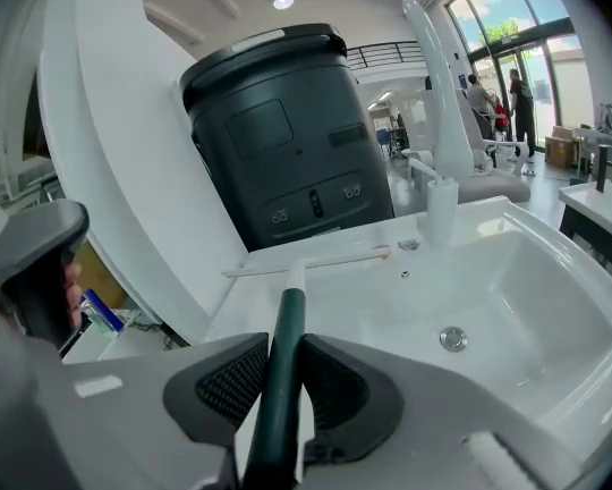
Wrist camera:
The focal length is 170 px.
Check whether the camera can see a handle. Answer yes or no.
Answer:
Yes
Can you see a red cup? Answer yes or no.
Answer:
No
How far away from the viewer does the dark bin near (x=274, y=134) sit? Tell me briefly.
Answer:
39.2 centimetres or so.
